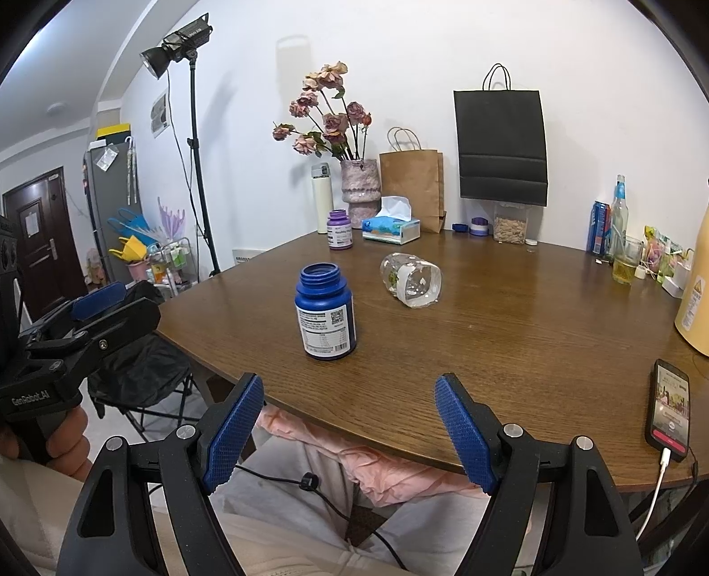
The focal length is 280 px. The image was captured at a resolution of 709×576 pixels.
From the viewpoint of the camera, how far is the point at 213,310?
0.445 m

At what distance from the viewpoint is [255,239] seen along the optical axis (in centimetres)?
138.7

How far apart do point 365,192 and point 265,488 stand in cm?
83.7

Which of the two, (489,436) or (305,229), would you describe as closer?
(489,436)

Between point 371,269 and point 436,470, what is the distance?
396 millimetres

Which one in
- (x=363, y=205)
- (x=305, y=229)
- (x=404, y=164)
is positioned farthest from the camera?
(x=305, y=229)

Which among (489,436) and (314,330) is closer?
(489,436)

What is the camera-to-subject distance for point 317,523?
23.9 centimetres

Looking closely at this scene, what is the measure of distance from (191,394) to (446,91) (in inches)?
67.69

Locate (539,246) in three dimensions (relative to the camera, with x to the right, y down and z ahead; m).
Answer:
(0.544, -0.129, 0.670)

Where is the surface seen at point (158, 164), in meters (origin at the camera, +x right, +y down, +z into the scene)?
(-1.552, -1.019, 1.626)

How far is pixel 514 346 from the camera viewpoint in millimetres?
292

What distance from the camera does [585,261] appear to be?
1.815 ft

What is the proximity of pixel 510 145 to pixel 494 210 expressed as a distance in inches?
8.01

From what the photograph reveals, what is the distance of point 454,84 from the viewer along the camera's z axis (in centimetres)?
65.3

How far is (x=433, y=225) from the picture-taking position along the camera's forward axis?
32.47 inches

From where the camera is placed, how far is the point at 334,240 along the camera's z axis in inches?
27.56

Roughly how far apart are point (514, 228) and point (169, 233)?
2342 mm

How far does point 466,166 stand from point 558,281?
0.403 metres

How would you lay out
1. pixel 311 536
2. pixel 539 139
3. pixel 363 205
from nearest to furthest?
pixel 311 536 → pixel 539 139 → pixel 363 205

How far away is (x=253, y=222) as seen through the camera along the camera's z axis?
52.85 inches

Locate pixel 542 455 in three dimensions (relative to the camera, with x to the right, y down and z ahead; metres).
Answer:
(0.059, 0.051, 0.059)
